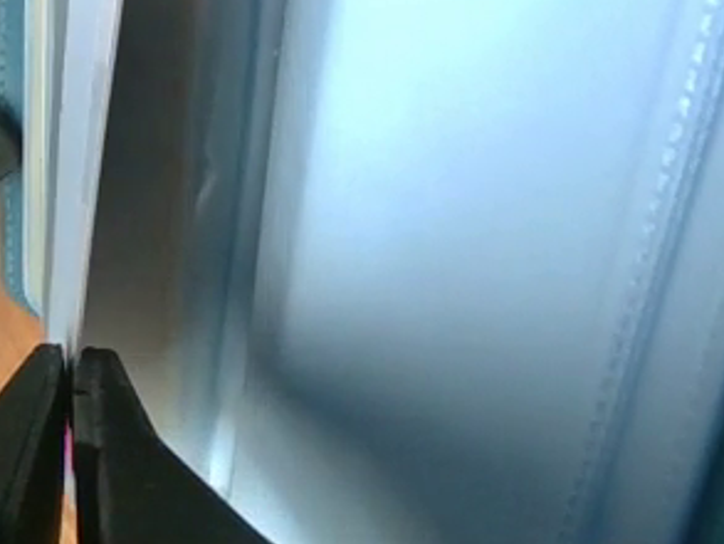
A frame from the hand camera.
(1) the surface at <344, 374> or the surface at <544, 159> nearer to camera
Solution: surface at <544, 159>
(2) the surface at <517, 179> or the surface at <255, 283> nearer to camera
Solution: surface at <517, 179>
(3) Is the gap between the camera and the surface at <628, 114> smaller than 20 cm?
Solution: Yes.
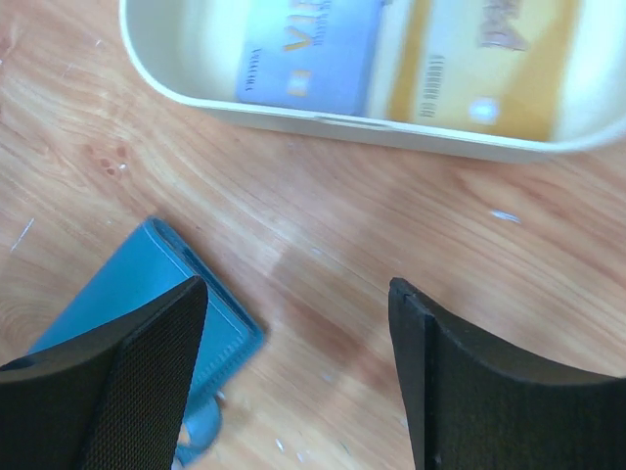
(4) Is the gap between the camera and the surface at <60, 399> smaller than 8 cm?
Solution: Yes.
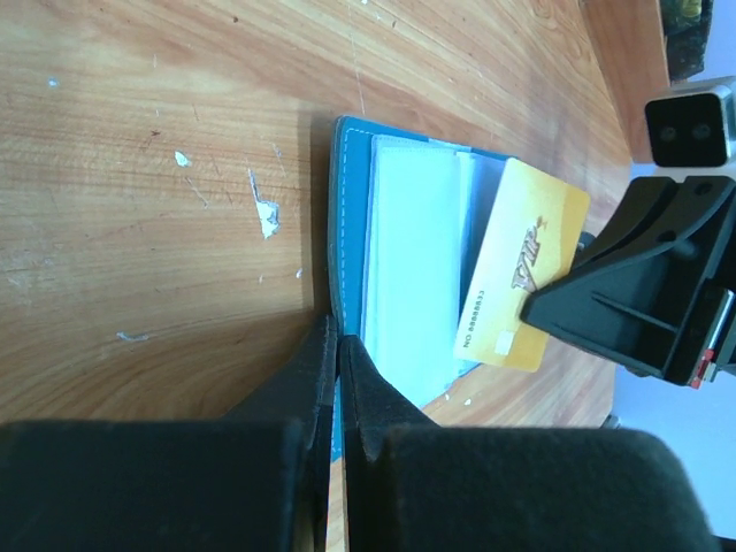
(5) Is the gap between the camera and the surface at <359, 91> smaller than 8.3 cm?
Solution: No.
